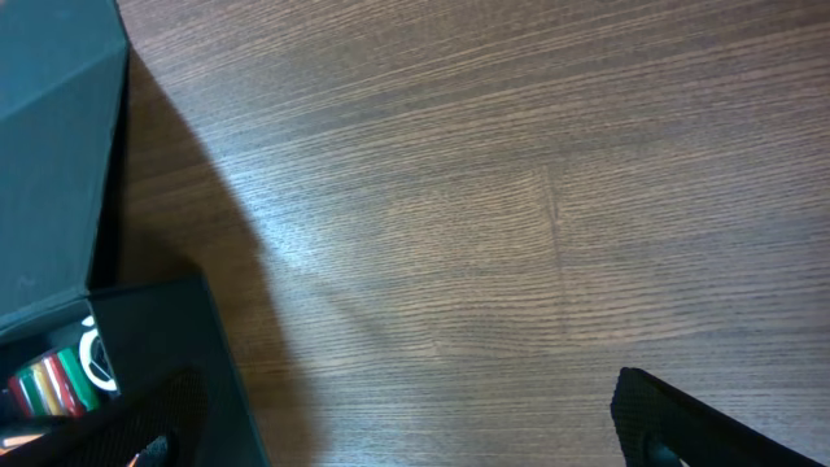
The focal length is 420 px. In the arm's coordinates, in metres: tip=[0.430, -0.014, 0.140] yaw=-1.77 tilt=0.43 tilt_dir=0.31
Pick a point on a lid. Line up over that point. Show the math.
Lid: at (61, 34)
Spot straight below the gripper: (470, 278)
Gap right in the image ~ -0.293 m
Gap up in the image ~ 0.165 m
Image right, in the arm's axes = (cos(yaw), sin(yaw)) = (cos(-1.77), sin(-1.77)) = (-0.198, -0.980)
Image up, in the arm's axes = (-sin(yaw), cos(yaw)) = (0.980, -0.198)
Move = gap right * image right + gap up * image up = -0.293 * (-0.198, -0.980) + 0.165 * (0.980, -0.198) = (0.220, 0.254) m
Goal = tip + move = (0.430, -0.014) + (0.220, 0.254) = (0.650, 0.240) m
Length of the move = sqrt(0.220**2 + 0.254**2) = 0.336 m
Lined up before moving (within 0.02 m)? 0.336 >= 0.02, so no
